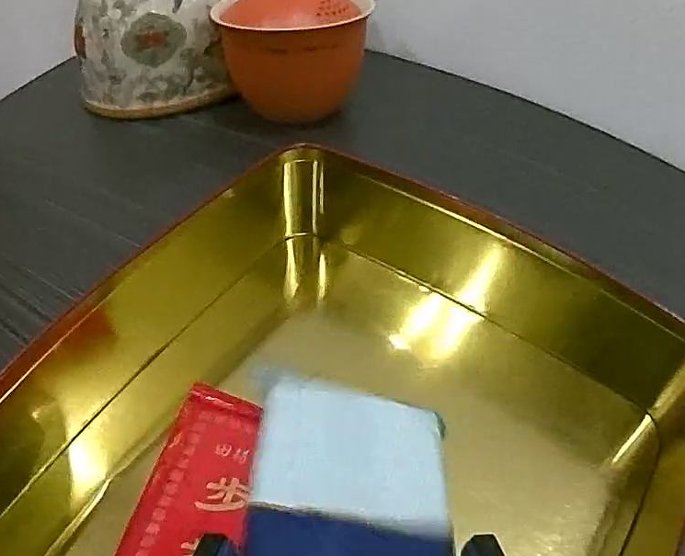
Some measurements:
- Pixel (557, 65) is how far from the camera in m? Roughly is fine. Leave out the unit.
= 0.34
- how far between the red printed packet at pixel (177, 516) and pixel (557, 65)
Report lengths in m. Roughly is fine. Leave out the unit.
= 0.34
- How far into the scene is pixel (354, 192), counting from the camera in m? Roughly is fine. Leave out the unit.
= 0.22
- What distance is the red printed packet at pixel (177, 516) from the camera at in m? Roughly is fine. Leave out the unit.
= 0.15
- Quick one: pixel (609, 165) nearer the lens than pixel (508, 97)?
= Yes.
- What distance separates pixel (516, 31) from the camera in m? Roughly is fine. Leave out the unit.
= 0.34
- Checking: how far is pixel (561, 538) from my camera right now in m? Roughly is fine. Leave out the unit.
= 0.16
